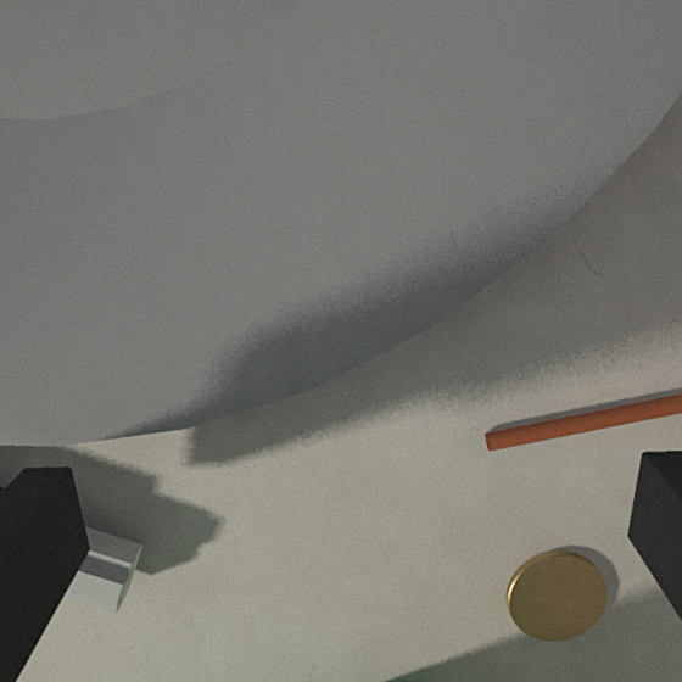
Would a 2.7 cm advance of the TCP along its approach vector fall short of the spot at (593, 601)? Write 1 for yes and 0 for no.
0

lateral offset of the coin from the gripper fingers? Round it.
4 cm right or so.

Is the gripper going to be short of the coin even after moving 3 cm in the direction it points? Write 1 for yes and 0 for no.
0

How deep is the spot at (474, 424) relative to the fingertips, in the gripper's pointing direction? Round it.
That'd be 2 cm.

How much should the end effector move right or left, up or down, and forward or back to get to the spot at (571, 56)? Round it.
To get to the spot at (571, 56): 3 cm right, 7 cm up and 1 cm forward.

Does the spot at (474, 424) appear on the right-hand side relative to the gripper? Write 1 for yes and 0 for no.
1

